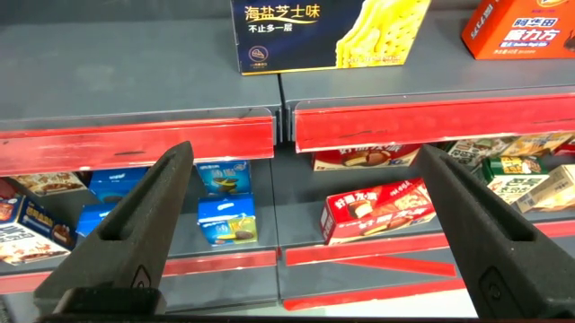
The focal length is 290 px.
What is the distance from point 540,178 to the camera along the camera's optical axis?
52.6cm

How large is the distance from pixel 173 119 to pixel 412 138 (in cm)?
21.4

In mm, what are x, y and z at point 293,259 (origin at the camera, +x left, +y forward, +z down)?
(-16, 594, 201)

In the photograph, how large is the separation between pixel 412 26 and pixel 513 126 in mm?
140

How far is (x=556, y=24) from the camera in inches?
10.06

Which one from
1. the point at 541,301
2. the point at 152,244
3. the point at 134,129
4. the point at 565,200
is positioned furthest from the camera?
the point at 565,200

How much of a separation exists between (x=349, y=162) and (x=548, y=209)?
437mm

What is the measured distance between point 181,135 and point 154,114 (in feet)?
0.10

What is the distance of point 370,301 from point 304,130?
895mm

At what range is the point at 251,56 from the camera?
0.25 m

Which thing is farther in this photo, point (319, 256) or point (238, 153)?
point (319, 256)

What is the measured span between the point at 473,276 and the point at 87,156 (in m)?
0.28

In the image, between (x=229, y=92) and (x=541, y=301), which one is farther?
(x=229, y=92)

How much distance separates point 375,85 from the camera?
0.26 metres

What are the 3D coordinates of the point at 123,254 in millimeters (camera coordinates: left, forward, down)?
(39, 71, 23)

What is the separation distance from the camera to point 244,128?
0.25m

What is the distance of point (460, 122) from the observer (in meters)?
0.27

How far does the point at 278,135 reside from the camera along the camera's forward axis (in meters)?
0.26

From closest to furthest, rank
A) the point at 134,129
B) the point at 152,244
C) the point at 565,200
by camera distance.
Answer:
the point at 152,244 < the point at 134,129 < the point at 565,200

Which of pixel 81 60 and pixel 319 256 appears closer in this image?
pixel 81 60

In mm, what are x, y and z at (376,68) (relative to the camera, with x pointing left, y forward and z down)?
(-87, 276, -88)

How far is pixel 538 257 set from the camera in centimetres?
7.1

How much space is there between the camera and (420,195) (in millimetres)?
537
